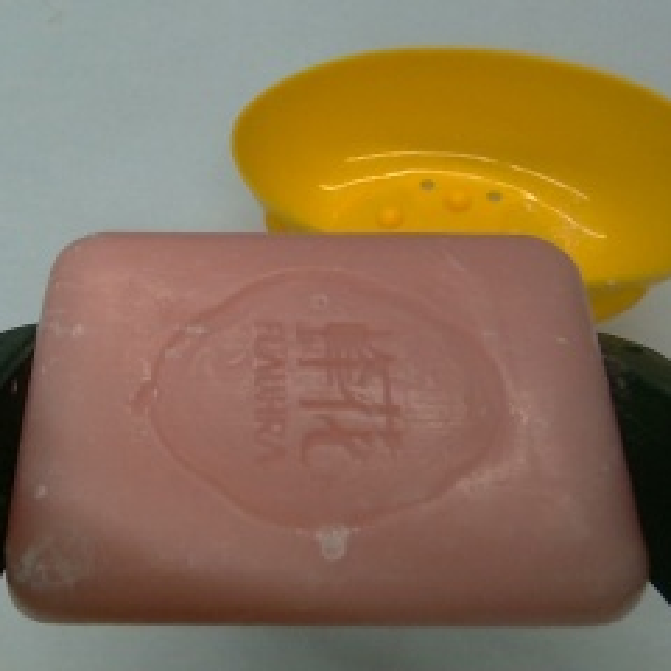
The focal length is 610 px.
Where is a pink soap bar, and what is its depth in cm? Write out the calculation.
Location: (322, 448)
Endpoints: (23, 429), (616, 429)
Span in pixels = 616 - 23 = 593 px
Actual span ~ 7.6 cm
Distance from the camera = focal length * actual span / span in pixels = 610 * 7.6 / 593 = 7.8 cm
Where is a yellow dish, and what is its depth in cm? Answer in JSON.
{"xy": [423, 141], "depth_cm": 18.8}
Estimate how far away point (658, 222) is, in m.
0.157
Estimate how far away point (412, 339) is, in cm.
7.9
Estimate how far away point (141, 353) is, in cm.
7.9
